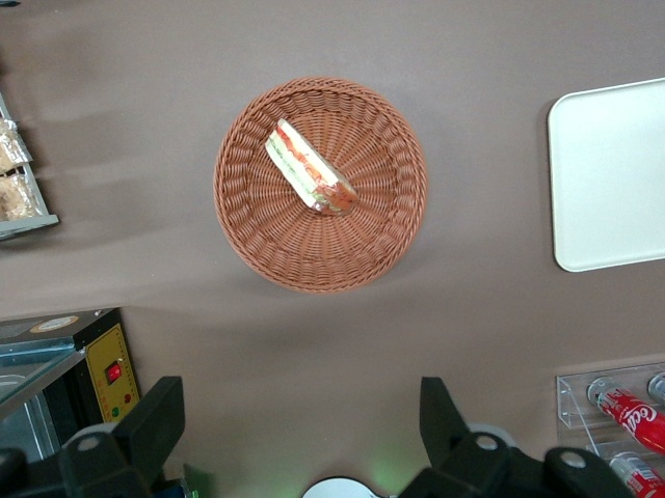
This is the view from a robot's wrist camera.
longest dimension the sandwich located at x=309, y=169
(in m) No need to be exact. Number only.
0.15
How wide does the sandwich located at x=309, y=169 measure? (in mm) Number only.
55
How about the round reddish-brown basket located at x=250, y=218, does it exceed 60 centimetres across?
No.
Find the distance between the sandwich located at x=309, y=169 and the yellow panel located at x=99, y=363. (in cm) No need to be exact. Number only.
41
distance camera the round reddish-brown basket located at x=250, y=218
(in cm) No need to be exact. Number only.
60
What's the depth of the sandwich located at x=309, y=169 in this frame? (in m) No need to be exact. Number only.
0.54
